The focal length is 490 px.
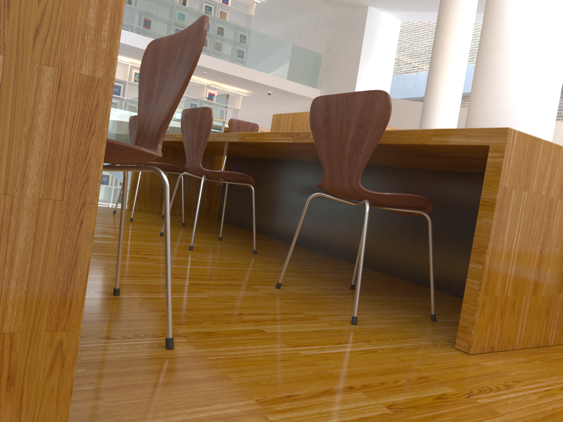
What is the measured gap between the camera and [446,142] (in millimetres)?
1418

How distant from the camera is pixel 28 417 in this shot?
1.82 ft

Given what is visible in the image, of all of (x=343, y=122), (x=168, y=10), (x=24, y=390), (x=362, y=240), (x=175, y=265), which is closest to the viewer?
(x=24, y=390)

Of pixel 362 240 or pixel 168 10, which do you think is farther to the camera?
pixel 168 10

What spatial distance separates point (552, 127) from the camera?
2.43m

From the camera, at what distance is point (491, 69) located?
2449mm

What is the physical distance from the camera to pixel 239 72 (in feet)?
30.8

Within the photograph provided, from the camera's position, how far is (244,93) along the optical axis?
10650mm

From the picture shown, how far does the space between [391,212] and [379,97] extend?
1191 mm

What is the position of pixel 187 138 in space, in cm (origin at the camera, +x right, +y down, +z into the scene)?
(-48, -38, 252)

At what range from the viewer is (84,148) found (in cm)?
55

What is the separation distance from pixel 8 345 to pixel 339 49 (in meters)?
10.2

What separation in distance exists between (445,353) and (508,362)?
0.17 m

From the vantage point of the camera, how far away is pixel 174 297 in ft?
4.64

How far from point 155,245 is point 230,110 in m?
12.2

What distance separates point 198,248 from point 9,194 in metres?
1.94

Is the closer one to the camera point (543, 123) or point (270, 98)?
point (543, 123)

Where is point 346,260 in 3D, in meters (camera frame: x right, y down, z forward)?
(0.37, 0.28, 2.79)

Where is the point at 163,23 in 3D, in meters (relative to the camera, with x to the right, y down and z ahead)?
(-2.08, -3.30, 8.56)

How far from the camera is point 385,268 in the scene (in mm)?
2537

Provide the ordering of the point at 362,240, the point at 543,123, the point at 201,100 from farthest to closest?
the point at 201,100
the point at 543,123
the point at 362,240

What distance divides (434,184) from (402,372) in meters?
1.42

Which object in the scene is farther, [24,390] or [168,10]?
[168,10]
